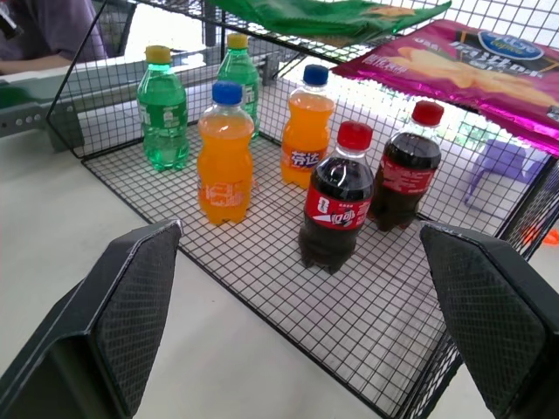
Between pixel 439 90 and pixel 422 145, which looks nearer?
pixel 439 90

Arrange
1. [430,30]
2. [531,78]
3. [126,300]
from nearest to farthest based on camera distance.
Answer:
[126,300]
[531,78]
[430,30]

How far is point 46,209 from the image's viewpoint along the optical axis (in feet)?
1.28

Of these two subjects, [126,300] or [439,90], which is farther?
[439,90]

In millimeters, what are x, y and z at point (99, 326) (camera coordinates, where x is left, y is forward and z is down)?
(29, 57, 20)

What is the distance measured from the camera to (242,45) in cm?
46.9

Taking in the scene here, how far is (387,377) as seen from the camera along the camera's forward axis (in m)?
0.28

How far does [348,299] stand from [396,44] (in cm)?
23.0

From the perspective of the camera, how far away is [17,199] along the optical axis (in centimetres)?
39.8

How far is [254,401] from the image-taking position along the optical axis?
0.25 m

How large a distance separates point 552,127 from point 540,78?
0.358ft

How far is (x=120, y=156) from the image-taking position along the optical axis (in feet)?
1.62

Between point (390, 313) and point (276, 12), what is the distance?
28.5 cm

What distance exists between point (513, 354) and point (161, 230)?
0.255ft

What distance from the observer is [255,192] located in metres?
0.46

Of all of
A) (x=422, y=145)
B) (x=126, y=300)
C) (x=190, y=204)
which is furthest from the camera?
(x=190, y=204)

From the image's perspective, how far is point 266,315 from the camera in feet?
1.04

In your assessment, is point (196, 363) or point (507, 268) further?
point (196, 363)

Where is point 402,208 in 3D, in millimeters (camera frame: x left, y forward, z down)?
(-147, 398, 0)

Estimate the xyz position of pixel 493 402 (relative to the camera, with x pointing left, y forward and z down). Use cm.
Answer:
(-4.5, 6.9, 4.0)

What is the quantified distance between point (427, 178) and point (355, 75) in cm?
19.2

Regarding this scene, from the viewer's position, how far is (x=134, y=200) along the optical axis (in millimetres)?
422

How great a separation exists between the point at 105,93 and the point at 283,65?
1.303 ft
